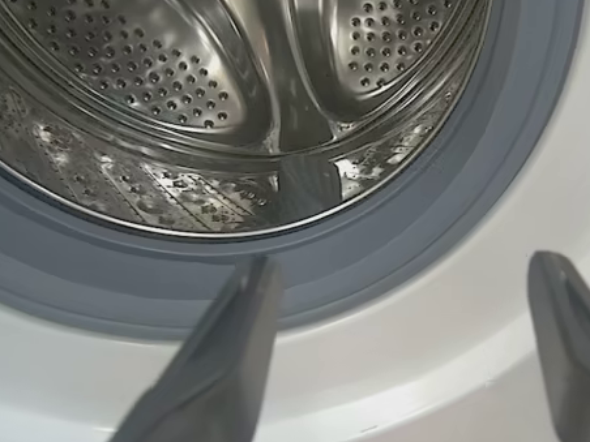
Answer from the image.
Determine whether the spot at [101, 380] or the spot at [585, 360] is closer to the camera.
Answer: The spot at [585, 360].
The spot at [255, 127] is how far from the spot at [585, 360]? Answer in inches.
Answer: 22.0in.
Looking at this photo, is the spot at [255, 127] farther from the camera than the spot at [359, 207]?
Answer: Yes.
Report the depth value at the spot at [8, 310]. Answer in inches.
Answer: 13.2in.
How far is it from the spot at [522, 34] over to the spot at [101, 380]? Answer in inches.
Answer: 11.0in.
